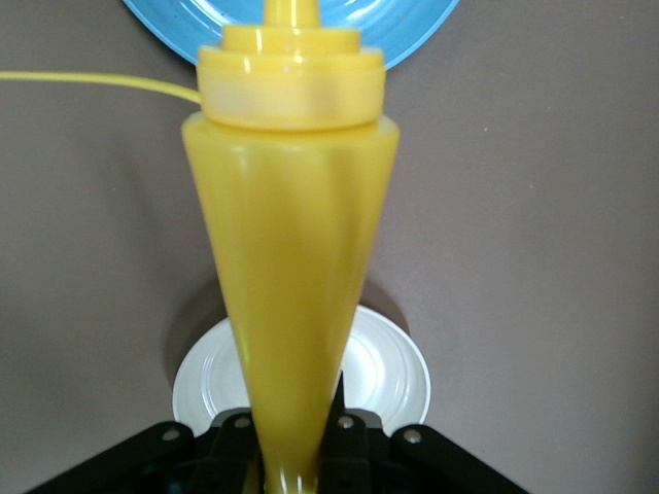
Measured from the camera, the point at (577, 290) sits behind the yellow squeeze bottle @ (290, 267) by twenty-four centimetres.
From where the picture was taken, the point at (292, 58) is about seven centimetres away.
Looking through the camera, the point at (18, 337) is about twenty-nine centimetres away.
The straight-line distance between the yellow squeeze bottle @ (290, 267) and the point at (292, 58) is four centimetres.
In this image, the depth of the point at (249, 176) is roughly seven centimetres.
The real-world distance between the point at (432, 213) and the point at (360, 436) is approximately twenty centimetres.
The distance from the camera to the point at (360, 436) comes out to eleven centimetres.
